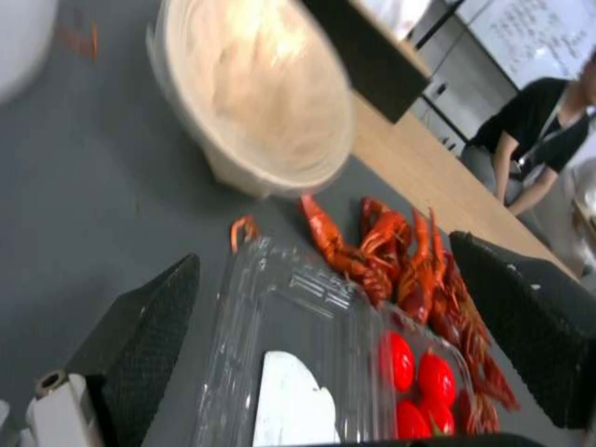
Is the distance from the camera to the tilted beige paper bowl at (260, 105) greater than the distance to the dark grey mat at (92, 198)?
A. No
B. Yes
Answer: B
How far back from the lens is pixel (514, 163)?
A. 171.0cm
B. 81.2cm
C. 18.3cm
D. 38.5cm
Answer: A
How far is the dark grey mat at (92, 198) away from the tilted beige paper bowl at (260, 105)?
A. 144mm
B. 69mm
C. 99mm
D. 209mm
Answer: A
